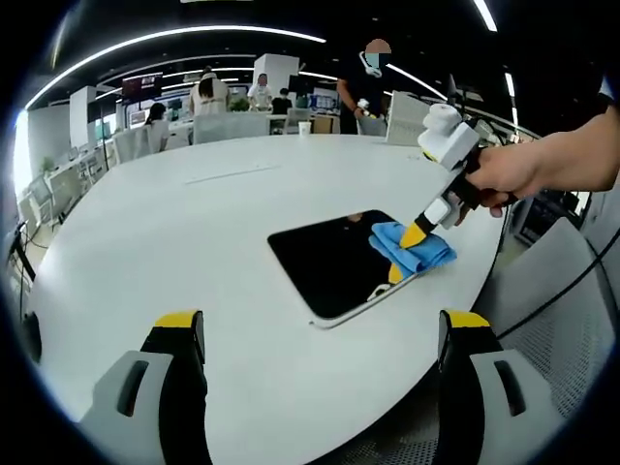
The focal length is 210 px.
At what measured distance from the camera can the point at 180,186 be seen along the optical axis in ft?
1.518

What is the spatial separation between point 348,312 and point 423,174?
69.8 cm

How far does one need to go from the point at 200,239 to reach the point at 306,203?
215mm

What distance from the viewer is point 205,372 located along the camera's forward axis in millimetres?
131

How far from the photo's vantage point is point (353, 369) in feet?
0.500

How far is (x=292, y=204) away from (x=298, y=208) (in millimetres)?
22

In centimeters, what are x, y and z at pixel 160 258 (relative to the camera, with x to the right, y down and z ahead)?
(-23.7, 4.1, 24.1)

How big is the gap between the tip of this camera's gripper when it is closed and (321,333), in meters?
0.078

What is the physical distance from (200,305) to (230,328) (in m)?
0.048

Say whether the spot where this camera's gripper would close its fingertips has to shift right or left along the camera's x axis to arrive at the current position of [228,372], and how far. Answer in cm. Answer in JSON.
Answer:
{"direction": "left", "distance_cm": 7.7}

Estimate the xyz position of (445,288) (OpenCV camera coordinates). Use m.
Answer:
(0.176, 0.079, 0.237)

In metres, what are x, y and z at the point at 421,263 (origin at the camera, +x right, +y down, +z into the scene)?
(0.139, 0.044, 0.249)

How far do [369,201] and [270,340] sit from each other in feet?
1.180

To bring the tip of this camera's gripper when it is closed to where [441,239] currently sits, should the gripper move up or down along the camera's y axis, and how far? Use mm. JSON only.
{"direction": "up", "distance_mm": 39}

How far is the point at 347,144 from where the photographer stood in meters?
1.017

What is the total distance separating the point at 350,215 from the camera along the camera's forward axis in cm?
37.4

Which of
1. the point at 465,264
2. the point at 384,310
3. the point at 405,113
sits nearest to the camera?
the point at 384,310

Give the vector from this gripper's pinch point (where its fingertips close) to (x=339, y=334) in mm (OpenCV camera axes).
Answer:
(24, 51, 59)

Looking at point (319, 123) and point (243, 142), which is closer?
point (243, 142)

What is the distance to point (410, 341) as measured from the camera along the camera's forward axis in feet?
0.575

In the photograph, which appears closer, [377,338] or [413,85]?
[377,338]

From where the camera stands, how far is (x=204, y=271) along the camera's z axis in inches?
9.24

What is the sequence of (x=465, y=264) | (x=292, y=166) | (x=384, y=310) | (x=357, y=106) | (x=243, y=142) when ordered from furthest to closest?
(x=357, y=106)
(x=243, y=142)
(x=292, y=166)
(x=465, y=264)
(x=384, y=310)

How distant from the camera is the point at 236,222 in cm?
33.5

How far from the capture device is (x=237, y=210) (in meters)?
0.369

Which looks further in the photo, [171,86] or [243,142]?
[171,86]

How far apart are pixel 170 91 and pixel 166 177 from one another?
17.270 ft
